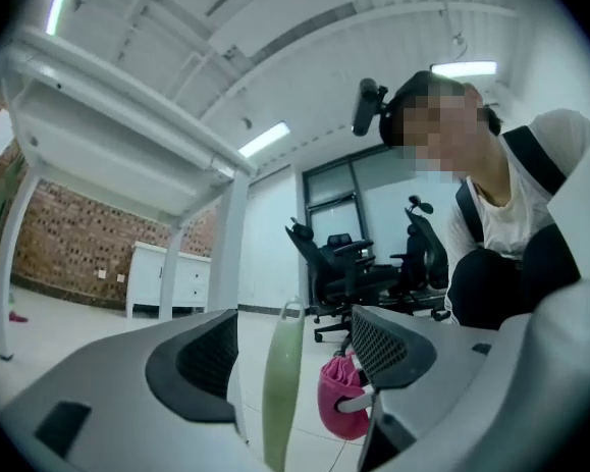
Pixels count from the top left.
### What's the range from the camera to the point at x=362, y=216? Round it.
215 cm

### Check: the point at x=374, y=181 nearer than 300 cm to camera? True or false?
true

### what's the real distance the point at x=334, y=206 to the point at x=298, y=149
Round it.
134 cm

